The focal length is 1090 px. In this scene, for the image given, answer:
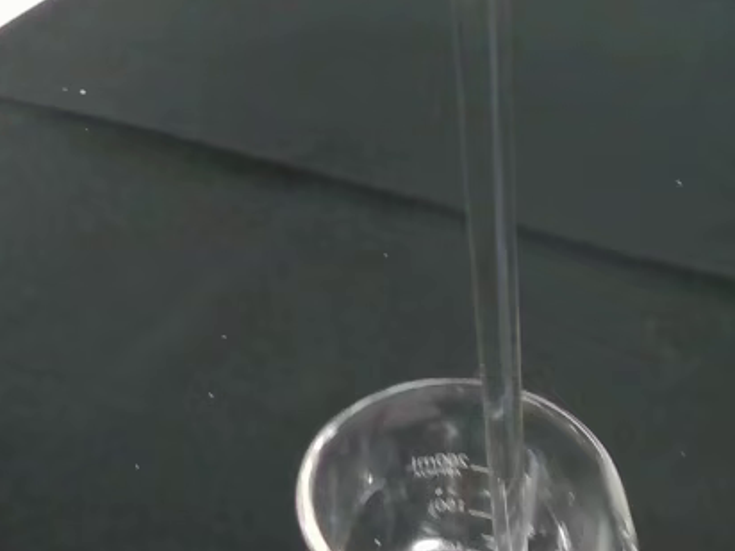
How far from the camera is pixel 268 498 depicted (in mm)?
347

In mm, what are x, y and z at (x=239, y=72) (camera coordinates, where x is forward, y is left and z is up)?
(572, 67, 106)

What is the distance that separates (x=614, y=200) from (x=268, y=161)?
0.155 meters

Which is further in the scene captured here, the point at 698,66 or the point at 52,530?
the point at 698,66

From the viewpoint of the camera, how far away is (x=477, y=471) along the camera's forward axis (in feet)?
0.856

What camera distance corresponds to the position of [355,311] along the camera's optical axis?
41.9 cm

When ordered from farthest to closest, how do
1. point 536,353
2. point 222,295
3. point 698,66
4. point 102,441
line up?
point 698,66 → point 222,295 → point 536,353 → point 102,441

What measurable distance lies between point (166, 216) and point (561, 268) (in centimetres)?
16.9

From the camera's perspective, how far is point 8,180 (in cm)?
49.8

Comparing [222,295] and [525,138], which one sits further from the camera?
[525,138]

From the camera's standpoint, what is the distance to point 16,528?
339mm

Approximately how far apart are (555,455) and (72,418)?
198 millimetres

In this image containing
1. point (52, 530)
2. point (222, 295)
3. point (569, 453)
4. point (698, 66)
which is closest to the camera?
point (569, 453)

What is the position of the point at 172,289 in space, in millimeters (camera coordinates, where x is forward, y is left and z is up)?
(432, 78, -6)

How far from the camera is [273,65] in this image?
57.6 centimetres

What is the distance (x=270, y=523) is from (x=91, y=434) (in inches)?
3.00

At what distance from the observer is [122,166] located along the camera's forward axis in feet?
1.653

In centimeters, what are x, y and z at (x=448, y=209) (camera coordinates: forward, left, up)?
(46.9, -3.4, 2.8)

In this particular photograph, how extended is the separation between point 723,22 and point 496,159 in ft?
0.602

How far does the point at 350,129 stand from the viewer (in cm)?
52.4

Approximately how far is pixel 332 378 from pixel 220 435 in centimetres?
4.7

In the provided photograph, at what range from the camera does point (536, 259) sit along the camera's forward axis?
441 millimetres
